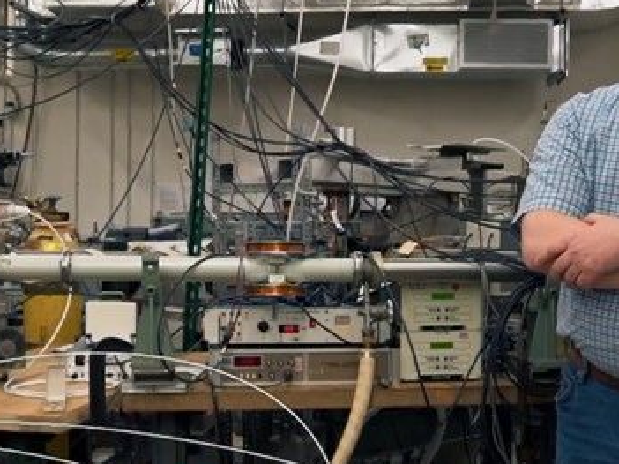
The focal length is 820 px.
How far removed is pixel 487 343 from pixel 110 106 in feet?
13.5

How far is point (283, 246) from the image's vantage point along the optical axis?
2002 mm

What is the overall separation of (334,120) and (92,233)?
1723mm

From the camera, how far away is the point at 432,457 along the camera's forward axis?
94.3 inches

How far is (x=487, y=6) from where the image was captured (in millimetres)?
4609

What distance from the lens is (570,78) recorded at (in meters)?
5.31

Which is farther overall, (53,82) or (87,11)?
(53,82)

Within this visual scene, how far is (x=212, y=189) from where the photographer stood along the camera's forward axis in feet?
11.6

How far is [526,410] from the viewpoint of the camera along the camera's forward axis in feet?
6.59

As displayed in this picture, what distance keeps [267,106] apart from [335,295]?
9.57 ft

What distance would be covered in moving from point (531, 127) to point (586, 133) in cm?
399

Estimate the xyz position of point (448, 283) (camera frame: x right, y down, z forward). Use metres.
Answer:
(0.34, 0.13, 2.01)

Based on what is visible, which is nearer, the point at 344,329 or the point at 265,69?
the point at 344,329

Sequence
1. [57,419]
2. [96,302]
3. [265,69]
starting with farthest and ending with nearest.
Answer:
1. [265,69]
2. [96,302]
3. [57,419]

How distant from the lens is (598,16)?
476 cm

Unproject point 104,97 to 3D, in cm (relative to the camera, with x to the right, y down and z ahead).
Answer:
(-137, -89, 551)

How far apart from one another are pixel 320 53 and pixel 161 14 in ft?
2.85

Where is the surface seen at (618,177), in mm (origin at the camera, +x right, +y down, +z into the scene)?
(527, -93, 1395)

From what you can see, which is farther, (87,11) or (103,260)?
(87,11)

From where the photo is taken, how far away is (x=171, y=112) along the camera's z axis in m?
4.20

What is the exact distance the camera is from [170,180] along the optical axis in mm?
5463

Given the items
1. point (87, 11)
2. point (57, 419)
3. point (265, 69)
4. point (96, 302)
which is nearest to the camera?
point (57, 419)

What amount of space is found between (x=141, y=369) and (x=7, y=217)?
0.78 metres
